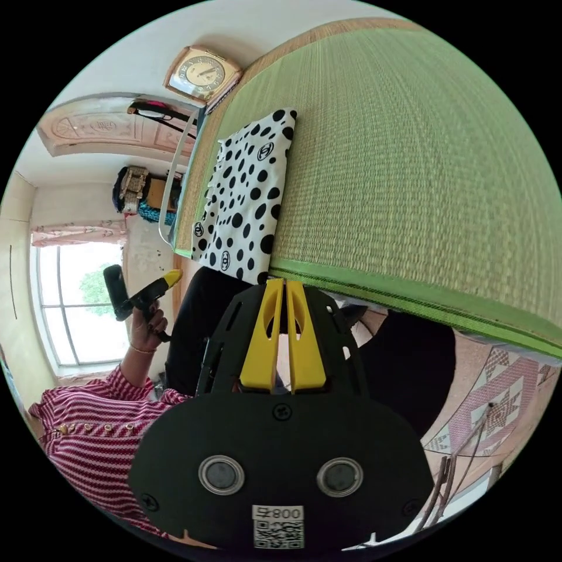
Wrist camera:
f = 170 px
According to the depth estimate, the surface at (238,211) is 30.3 centimetres from the camera.
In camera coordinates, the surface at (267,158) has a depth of 23.0 centimetres.
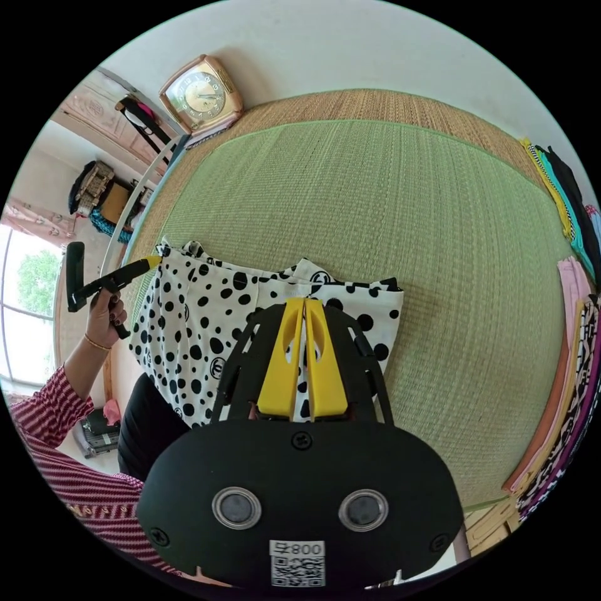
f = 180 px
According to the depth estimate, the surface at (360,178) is 26.7 centimetres from the camera.
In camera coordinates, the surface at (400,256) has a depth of 22.9 centimetres.
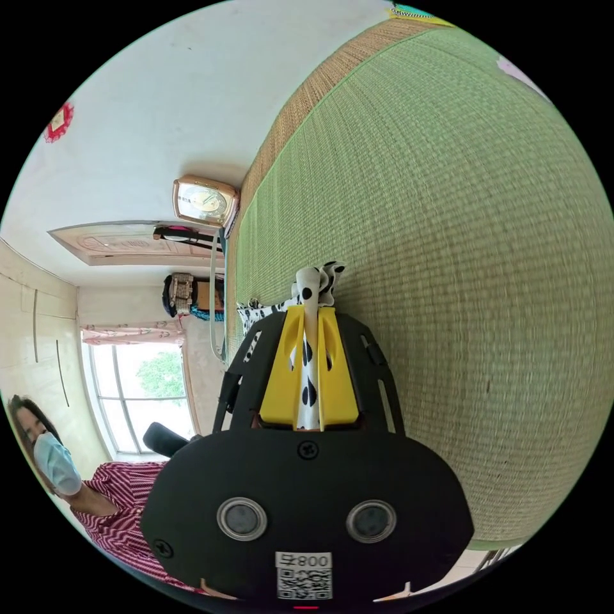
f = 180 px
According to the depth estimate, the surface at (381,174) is 17.5 centimetres from the camera.
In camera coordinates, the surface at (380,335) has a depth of 19.0 centimetres.
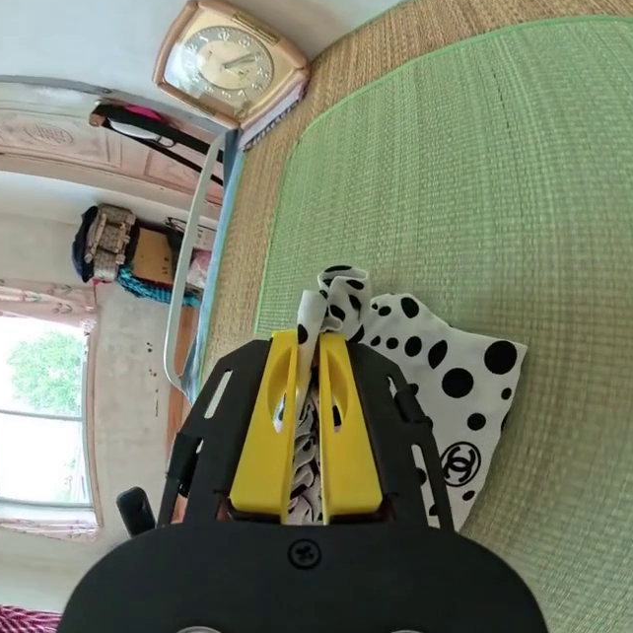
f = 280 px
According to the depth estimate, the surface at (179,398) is 286.5 centimetres from the camera.
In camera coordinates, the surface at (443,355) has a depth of 26.0 centimetres.
